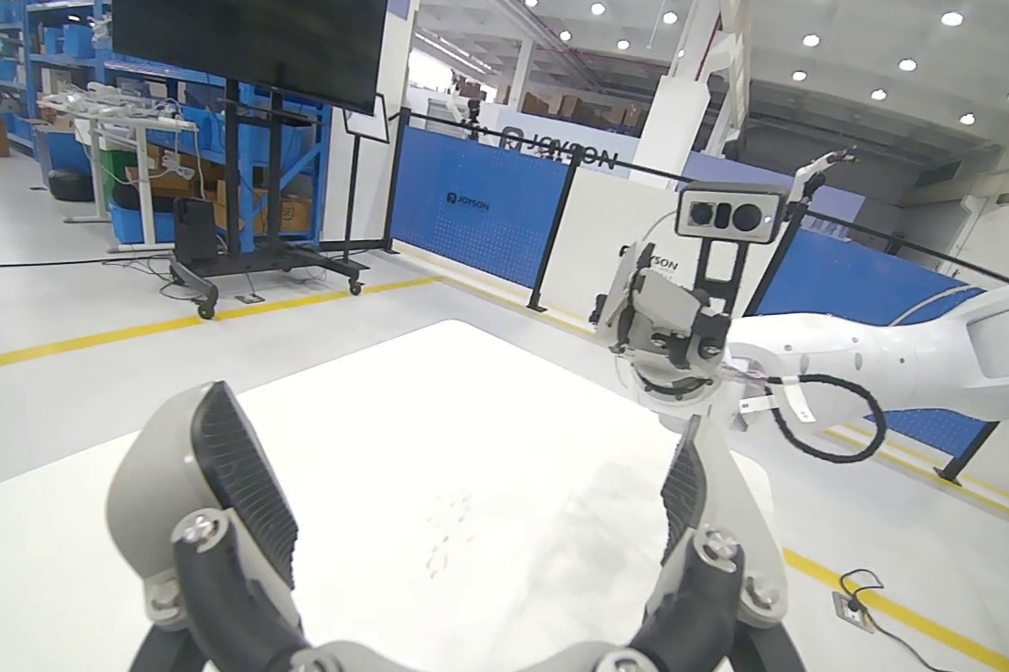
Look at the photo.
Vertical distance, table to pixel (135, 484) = 0.219 metres.
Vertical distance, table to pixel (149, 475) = 0.220 metres.
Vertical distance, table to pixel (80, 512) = 0.000 metres.
